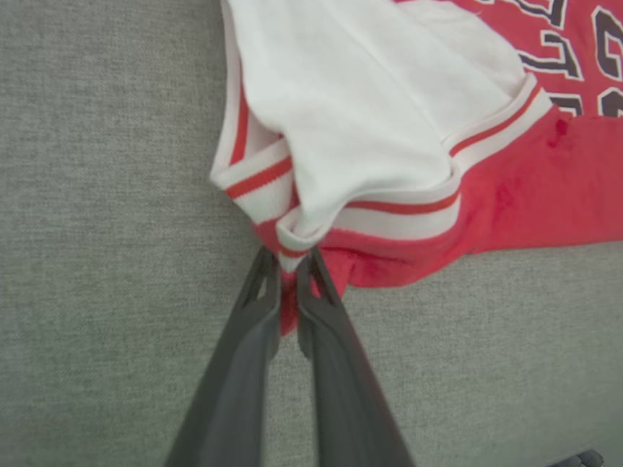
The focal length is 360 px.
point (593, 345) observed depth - 7.5 inches.
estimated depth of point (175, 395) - 4.6 inches.
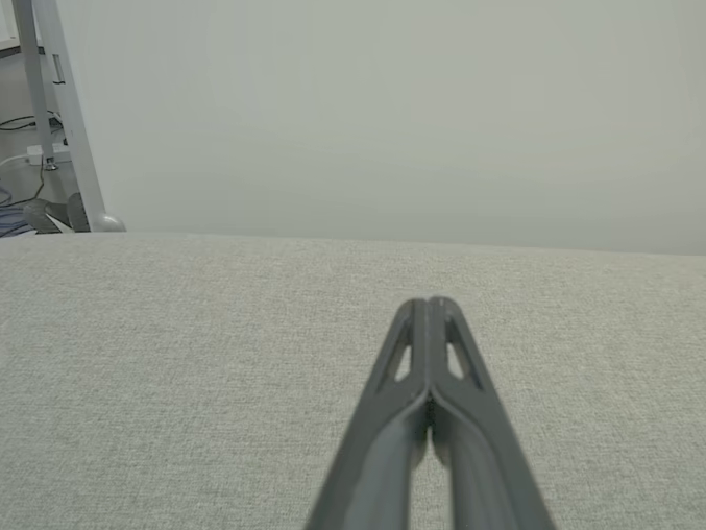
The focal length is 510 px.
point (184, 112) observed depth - 26.6 inches.
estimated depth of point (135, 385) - 11.8 inches.
